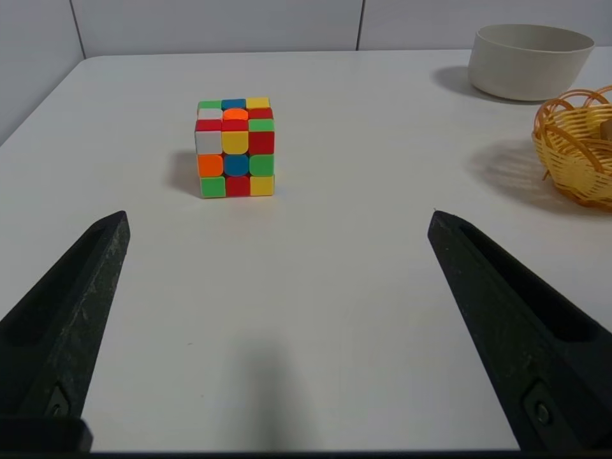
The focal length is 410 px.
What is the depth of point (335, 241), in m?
0.27
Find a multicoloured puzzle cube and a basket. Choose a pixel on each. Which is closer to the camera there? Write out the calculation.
Multicoloured puzzle cube: pixel (235, 120), depth ≈ 29.2 cm
Basket: pixel (600, 169), depth ≈ 26.4 cm
Depths: 26.4 < 29.2
Closer: basket
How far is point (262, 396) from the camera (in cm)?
19.1
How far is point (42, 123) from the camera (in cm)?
42.9
